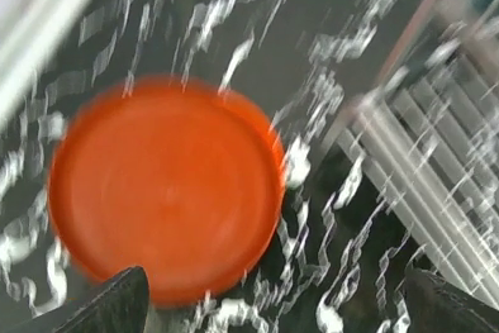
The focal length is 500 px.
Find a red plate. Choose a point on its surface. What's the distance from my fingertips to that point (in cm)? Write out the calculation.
Where the fingertips would meet: at (280, 285), depth ≈ 14.9 cm
Red plate: at (167, 181), depth ≈ 39.0 cm
Forward = object depth - fingertip depth = 39.0 - 14.9 = 24.1 cm
Right of the fingertips ≈ -9.2 cm
Down from the fingertips ≈ -5.1 cm
Distance = √(forward² + right² + down²) = √(24.1² + (-9.2)² + (-5.1)²) = 26.3 cm
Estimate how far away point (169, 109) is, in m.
0.40
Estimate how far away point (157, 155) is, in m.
0.39
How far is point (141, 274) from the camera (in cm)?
14.3
